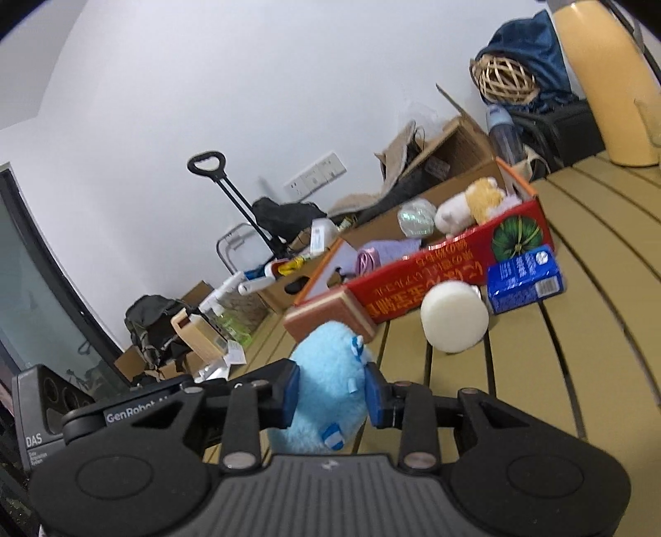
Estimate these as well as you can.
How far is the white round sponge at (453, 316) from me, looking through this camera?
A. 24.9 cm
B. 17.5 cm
A
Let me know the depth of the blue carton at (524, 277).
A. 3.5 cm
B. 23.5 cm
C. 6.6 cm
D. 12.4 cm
B
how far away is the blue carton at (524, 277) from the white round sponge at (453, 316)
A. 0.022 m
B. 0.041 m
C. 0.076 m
C
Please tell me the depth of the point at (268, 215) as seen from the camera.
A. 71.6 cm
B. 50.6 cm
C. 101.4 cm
C
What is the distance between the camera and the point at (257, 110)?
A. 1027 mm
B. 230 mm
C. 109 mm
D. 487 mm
A
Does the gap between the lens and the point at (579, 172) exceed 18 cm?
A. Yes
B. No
A
